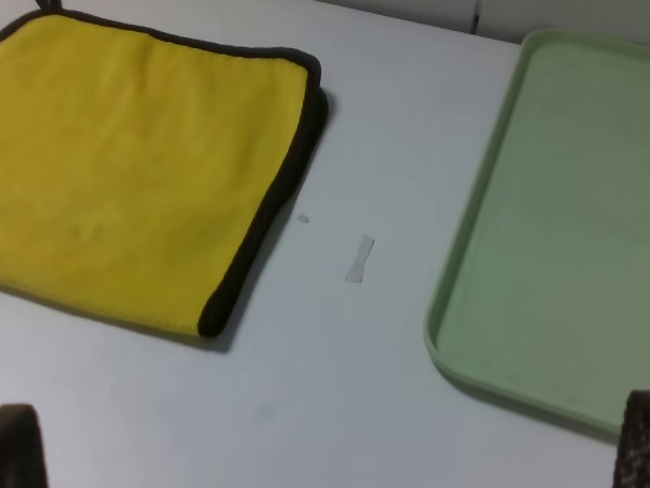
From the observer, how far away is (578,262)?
47.4 centimetres

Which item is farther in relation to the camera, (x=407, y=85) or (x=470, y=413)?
(x=407, y=85)

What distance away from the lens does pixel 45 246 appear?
0.454 m

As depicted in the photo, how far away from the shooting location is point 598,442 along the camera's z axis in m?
0.394

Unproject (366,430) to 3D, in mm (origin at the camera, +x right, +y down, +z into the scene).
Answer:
(22, 98, 394)

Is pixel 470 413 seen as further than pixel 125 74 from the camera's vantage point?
No

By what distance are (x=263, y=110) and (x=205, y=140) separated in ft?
0.159

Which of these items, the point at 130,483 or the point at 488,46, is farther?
the point at 488,46

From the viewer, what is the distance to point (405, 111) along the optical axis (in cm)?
56.8

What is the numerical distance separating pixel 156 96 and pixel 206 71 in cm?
4.4

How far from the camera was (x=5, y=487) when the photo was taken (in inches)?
3.70

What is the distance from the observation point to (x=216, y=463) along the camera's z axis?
0.378m

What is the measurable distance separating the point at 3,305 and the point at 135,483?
14.3 centimetres

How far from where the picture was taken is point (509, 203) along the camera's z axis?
20.00 inches

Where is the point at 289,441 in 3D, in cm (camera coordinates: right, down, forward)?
(-1.8, 10.3, 38.8)

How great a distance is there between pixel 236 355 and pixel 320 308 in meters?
0.058

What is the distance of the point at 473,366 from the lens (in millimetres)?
422

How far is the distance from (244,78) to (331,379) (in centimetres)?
25.2

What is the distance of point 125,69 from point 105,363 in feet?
0.804

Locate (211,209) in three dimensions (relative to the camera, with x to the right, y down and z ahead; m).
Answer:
(-0.072, -0.022, 0.476)

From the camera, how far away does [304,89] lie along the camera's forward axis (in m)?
0.546
